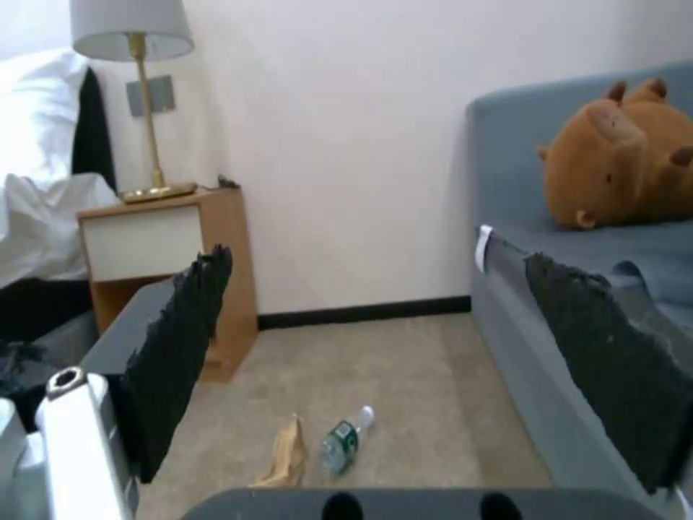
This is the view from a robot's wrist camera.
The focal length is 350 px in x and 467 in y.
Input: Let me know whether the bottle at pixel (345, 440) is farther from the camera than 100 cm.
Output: No
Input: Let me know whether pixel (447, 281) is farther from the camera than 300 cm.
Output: No
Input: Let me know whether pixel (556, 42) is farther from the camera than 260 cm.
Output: No
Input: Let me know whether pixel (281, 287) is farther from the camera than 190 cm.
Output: No
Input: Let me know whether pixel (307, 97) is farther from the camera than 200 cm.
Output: No
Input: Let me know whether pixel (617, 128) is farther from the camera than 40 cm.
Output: Yes
